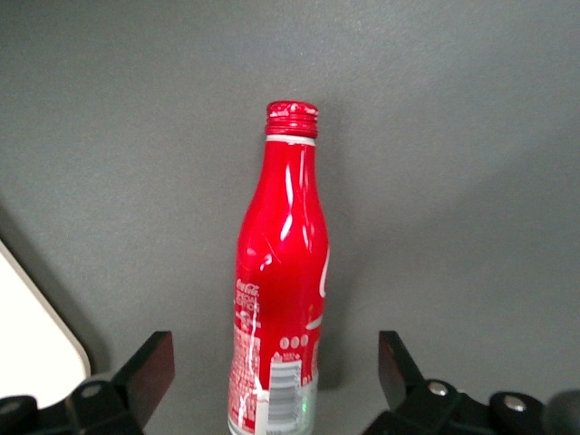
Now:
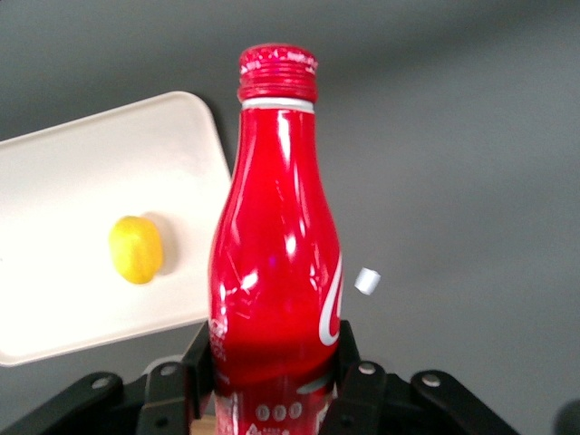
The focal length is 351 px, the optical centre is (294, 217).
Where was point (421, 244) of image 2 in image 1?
[327, 178]
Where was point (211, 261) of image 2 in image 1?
moved
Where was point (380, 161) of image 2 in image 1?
[189, 54]
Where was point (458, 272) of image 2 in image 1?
[416, 208]
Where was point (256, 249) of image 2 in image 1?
moved
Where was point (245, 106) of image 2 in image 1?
moved
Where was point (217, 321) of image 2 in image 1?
moved
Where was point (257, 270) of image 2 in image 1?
moved
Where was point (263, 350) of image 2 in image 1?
moved
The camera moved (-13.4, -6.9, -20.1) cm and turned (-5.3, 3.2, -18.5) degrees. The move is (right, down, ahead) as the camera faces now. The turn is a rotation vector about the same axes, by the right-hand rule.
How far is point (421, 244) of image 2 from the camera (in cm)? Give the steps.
Match in image 1: (327, 178)
Lens distortion: small
With the camera's turn undone = (327, 178) rotated by (5.3, -3.2, 18.5) degrees = (324, 155)
Disparity in x = 324 − 421 = -97 px
Pixels from centre = 324 − 294 = 30 px
Depth = (focal length × move right − pixels from centre × move ahead) ÷ disparity = (351 × (-13.4) − 30 × (-20.1)) ÷ (-97) = (-4703.4 − (-603)) ÷ (-97) = -4100.4 ÷ (-97) = 42.3 cm
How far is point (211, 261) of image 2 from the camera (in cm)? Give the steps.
Match in image 1: it moved, so can't triangulate
Estimated depth ≈ 12.2 cm
